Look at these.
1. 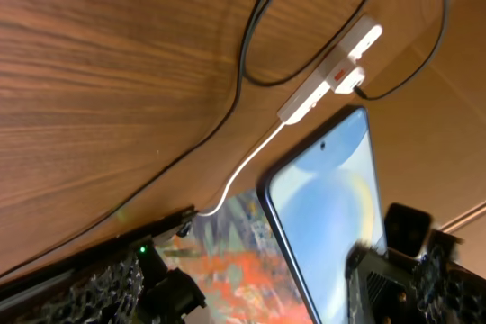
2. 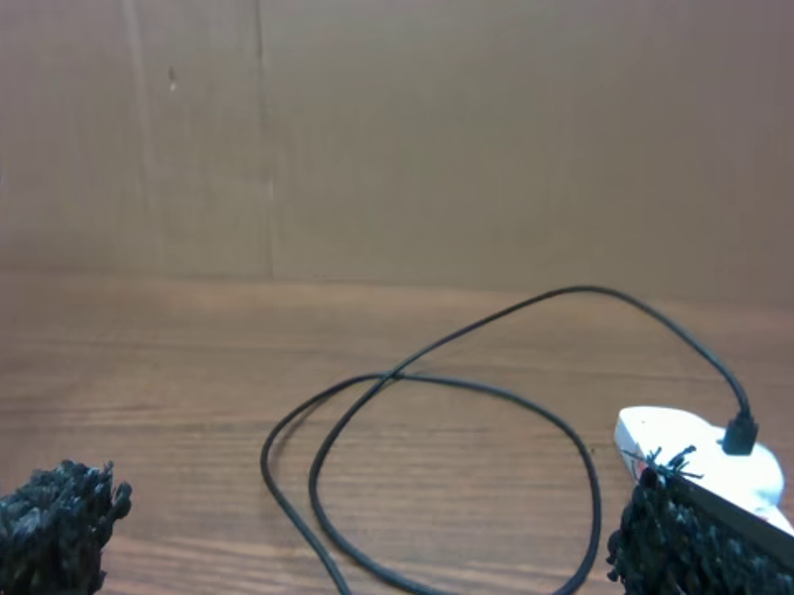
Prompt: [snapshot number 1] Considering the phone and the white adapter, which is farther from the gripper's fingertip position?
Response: white adapter

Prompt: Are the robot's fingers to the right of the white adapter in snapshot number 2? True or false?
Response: false

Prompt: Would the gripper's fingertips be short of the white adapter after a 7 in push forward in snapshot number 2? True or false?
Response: false

